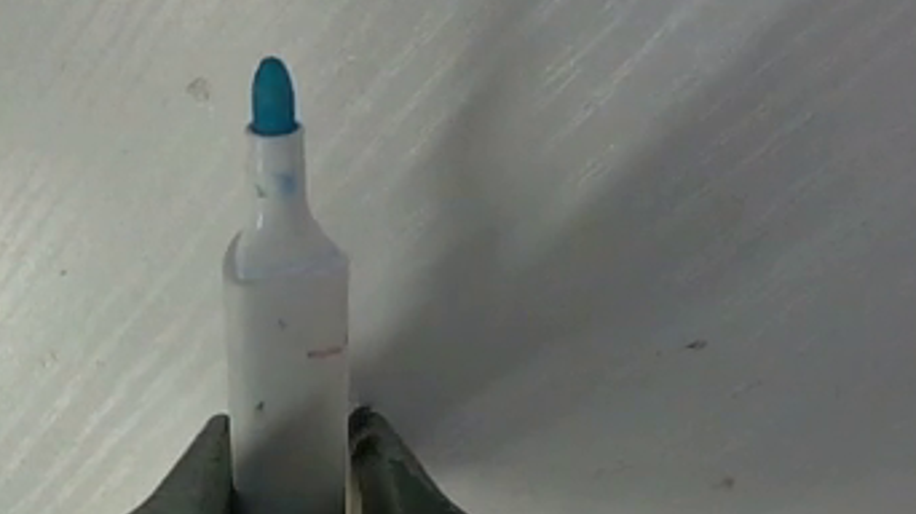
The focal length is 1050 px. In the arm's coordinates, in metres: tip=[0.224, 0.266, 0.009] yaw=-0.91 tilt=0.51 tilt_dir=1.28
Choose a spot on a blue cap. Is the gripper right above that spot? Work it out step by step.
Blue cap: pixel (274, 92)
Going straight down, the gripper lands at: (308, 412)
Gap right in the picture ≈ 0.006 m (as if seen from straight overhead; perspective puts the point's pixel left of the landing spot)
Gap up in the picture ≈ 0.057 m
Picture right, in the arm's axes = (cos(yaw), sin(yaw)) = (cos(-0.91), sin(-0.91)) = (0.614, -0.790)
Picture up, in the arm's axes = (-sin(yaw), cos(yaw)) = (0.790, 0.614)
Move = gap right × picture right + gap up × picture up = 0.006 × (0.614, -0.790) + 0.057 × (0.790, 0.614) = (0.049, 0.030) m
Goal = tip + move = (0.224, 0.266) + (0.049, 0.030) = (0.273, 0.296) m
Distance to move = √(0.049² + 0.030²) = 0.057 m
Lined up (within 0.02 m)? 0.057 ≥ 0.02, so no
